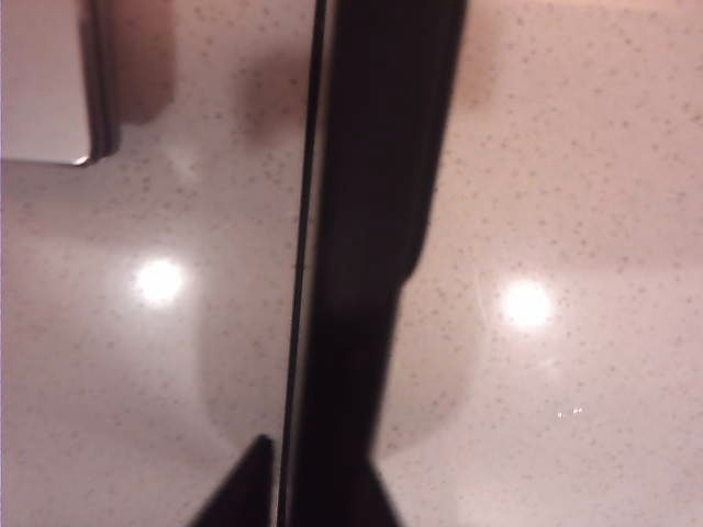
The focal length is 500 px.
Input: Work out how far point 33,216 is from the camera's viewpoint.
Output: 0.135 m.
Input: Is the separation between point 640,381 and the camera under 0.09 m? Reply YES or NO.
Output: NO.
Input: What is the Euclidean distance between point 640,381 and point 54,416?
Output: 0.184 m.
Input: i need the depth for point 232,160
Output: 0.129 m.
